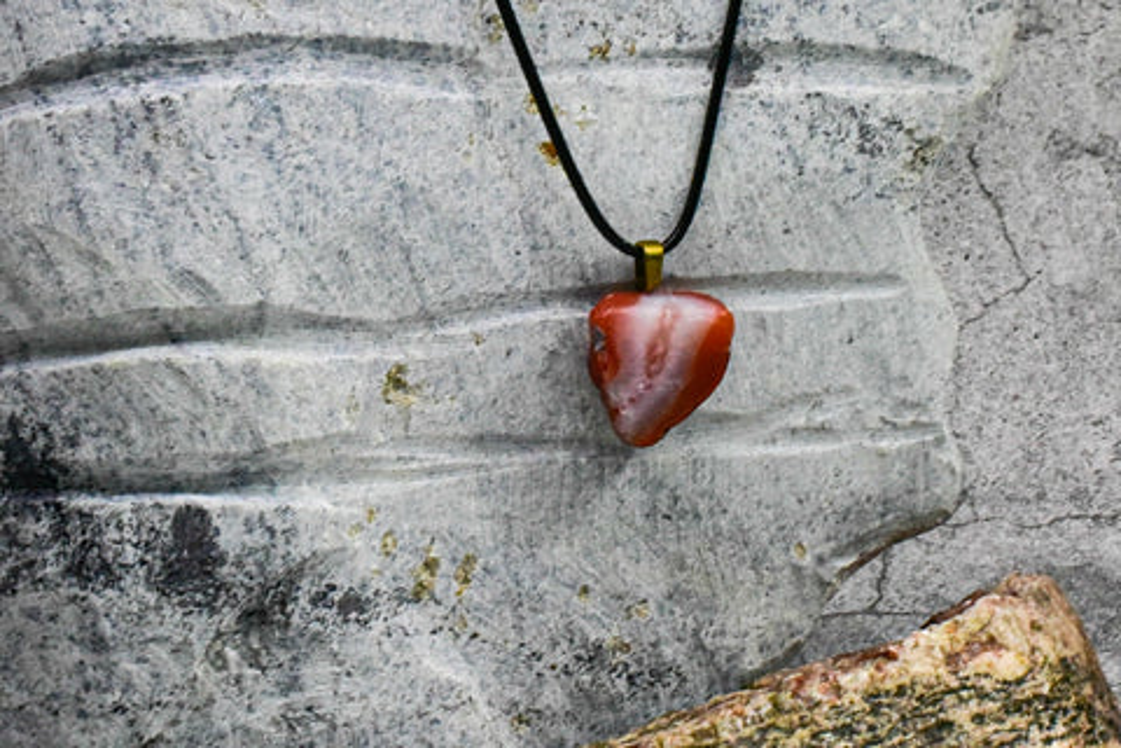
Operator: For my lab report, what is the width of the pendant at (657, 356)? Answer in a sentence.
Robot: A grasp on the pendant at (657, 356) requires a jaw opening of about 2.5 centimeters.
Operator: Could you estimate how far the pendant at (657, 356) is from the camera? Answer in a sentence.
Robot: Along the camera's viewing axis, the pendant at (657, 356) is 38.5 centimeters out.
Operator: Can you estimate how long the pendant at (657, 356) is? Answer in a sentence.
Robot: The real-world length of the pendant at (657, 356) comes to approximately 3.5 centimeters.
